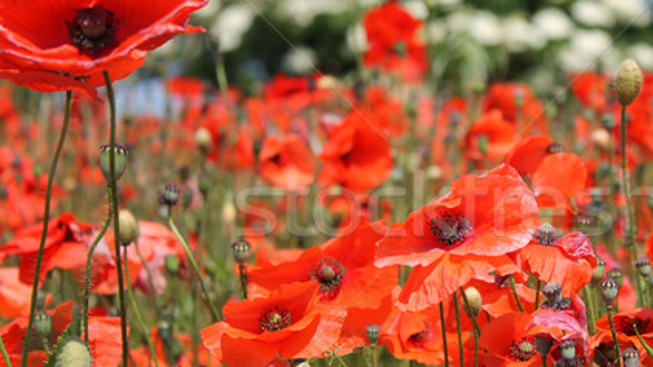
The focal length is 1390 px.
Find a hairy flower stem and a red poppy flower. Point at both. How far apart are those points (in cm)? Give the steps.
Hairy flower stem: at (40, 245), depth: about 45.3 cm
Red poppy flower: at (460, 235), depth: about 47.8 cm
Difference in the image plane: about 13.7 cm
Depth difference = 47.8 - 45.3 = 2.5 cm
Straight-line distance = sqrt(difference in the image plane^2 + depth difference^2) = sqrt(13.7^2 + 2.5^2) = 13.9 cm
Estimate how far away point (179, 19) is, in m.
0.44
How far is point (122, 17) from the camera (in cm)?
45.6
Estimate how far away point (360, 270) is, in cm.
51.6
